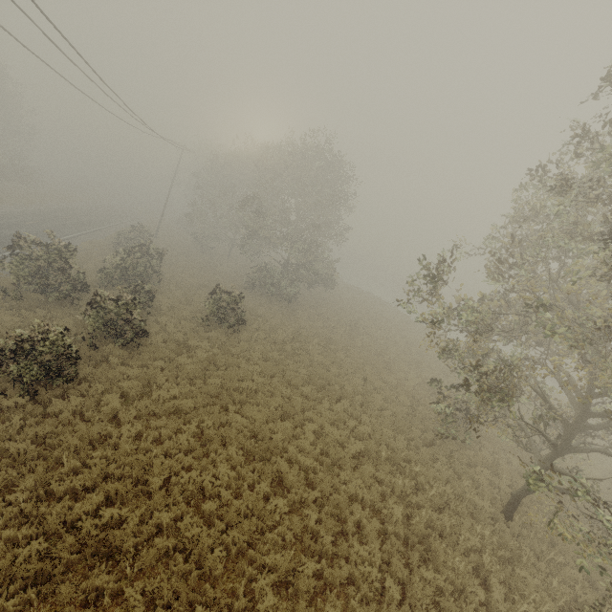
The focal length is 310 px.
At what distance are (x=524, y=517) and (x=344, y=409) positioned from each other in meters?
7.42

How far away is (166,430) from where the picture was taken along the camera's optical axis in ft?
33.2

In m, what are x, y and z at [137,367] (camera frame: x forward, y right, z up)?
(13.09, -7.22, -2.64)

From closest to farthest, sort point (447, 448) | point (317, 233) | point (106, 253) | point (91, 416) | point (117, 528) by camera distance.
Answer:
1. point (117, 528)
2. point (91, 416)
3. point (447, 448)
4. point (106, 253)
5. point (317, 233)

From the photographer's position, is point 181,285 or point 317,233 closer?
point 181,285

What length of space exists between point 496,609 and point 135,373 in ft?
45.0

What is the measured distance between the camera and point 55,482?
25.9 feet

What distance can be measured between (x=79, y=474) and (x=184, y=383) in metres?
5.18

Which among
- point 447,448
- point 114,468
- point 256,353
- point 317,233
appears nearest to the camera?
point 114,468

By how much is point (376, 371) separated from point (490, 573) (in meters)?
12.1

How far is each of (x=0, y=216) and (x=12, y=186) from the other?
2304 cm

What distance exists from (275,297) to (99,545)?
22.2 m

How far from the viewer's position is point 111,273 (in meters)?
20.3

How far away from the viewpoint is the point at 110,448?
8.76m

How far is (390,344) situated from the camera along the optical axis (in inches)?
1029

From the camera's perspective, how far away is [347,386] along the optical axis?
1670 centimetres

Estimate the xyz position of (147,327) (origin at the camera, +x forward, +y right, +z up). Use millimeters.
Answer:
(16312, -8437, -1147)

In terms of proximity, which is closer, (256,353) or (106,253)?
(256,353)

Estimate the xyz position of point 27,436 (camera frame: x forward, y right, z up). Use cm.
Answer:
(845, -769, -360)

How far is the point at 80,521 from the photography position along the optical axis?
263 inches

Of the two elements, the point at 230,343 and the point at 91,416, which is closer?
the point at 91,416

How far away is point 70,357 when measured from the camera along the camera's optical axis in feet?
33.4

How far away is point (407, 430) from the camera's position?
1395 centimetres
